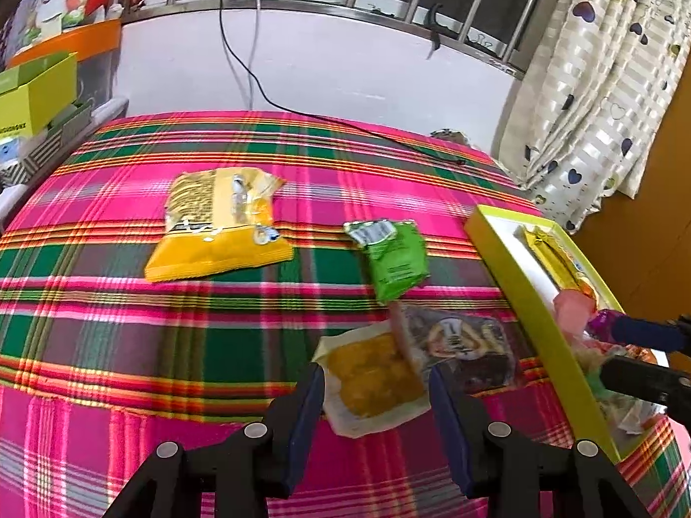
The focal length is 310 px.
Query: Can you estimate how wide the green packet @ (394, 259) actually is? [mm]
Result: 47 mm
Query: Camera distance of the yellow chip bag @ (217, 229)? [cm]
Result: 17.4 cm
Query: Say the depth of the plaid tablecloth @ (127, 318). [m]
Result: 0.152 m
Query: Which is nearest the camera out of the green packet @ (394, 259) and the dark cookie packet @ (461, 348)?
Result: the dark cookie packet
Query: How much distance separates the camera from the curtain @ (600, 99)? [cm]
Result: 52.1 cm
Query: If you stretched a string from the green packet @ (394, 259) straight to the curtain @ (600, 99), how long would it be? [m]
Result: 0.833 m
